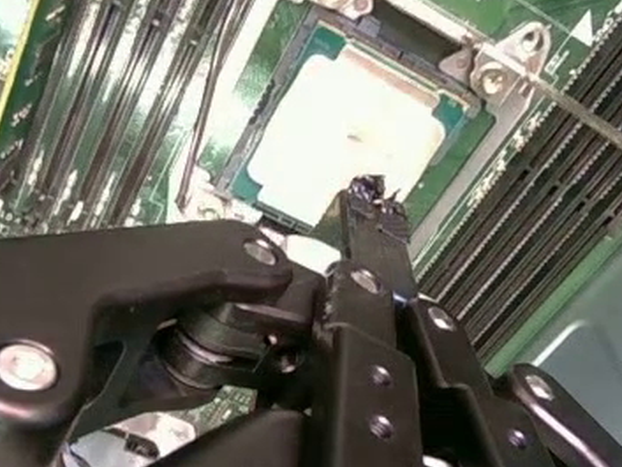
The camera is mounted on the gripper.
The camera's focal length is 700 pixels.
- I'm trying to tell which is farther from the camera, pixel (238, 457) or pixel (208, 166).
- Pixel (208, 166)
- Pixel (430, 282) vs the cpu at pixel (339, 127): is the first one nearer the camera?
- No
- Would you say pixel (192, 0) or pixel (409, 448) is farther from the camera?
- Pixel (192, 0)
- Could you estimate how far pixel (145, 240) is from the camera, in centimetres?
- ~10.0 cm
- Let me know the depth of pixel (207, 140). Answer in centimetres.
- ~19.2 cm
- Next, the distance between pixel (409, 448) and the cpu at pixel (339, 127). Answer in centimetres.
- ~11.5 cm
